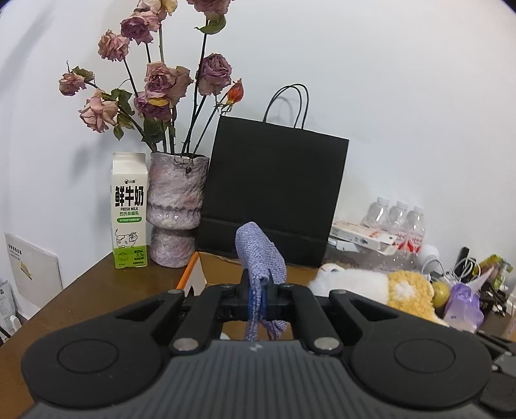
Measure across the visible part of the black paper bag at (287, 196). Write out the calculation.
Real size ≈ 24.9 cm
Edges: (206, 181), (335, 206)
Size in the image = sqrt((335 - 206)^2 + (206 - 181)^2) = 131 px
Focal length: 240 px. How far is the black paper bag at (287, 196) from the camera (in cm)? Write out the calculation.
Distance from the camera = focal length * real size / size in the image = 240 * 24.9 / 131 = 45.6 cm
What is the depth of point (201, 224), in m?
0.462
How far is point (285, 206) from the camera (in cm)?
45.1
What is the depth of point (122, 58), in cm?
34.0
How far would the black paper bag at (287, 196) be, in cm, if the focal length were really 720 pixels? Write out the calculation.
Distance from the camera = focal length * real size / size in the image = 720 * 24.9 / 131 = 136.9 cm
